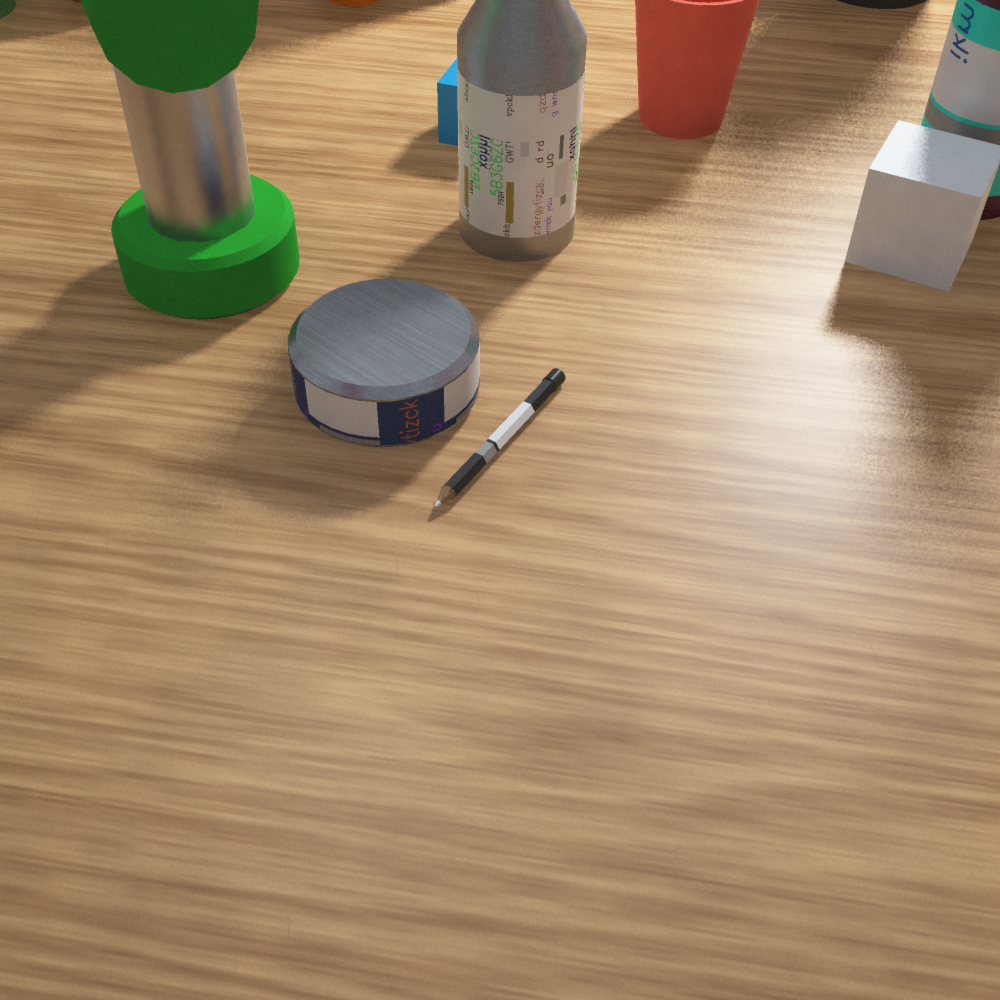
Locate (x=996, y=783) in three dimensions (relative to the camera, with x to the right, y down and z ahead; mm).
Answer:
(172, 98, 414)

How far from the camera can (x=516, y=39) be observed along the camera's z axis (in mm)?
546

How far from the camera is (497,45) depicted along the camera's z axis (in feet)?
1.799

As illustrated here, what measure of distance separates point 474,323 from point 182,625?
0.611 feet

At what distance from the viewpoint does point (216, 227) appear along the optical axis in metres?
0.571

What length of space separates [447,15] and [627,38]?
0.127 metres

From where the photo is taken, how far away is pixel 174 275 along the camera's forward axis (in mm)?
566

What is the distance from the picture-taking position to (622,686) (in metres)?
0.440

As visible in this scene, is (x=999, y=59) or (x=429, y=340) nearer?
(x=429, y=340)

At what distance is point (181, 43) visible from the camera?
495 millimetres

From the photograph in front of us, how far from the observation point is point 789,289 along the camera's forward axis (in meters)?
0.613

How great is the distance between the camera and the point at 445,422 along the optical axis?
0.525 m

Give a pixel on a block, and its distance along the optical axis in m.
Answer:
(922, 204), 0.590 m

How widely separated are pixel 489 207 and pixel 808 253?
17.3 centimetres

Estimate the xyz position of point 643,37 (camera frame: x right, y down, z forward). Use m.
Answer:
(0.082, -0.265, 0.684)

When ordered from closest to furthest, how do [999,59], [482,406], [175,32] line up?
[175,32] → [482,406] → [999,59]

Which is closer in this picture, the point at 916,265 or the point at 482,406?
the point at 482,406

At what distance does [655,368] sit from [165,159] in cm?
24.5
